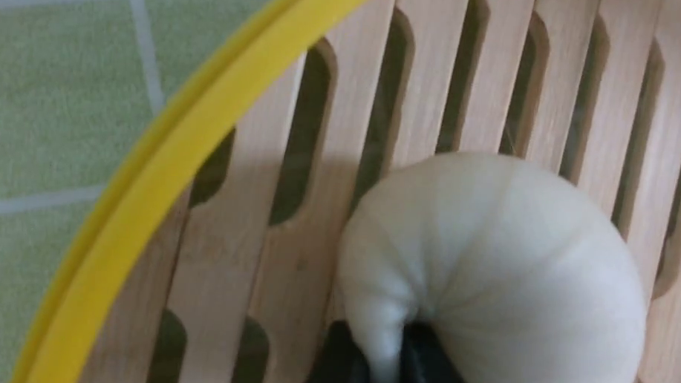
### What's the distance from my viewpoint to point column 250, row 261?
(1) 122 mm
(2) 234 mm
(1)

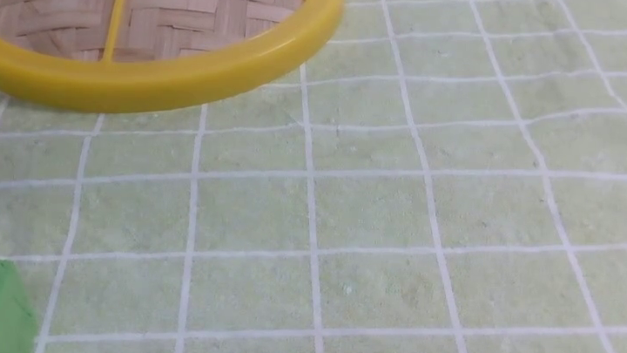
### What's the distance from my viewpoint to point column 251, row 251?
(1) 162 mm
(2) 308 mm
(2)

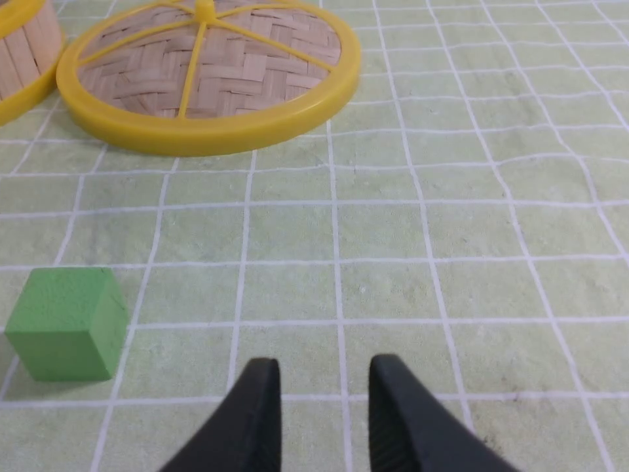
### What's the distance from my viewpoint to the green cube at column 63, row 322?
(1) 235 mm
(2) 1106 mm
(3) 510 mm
(1)

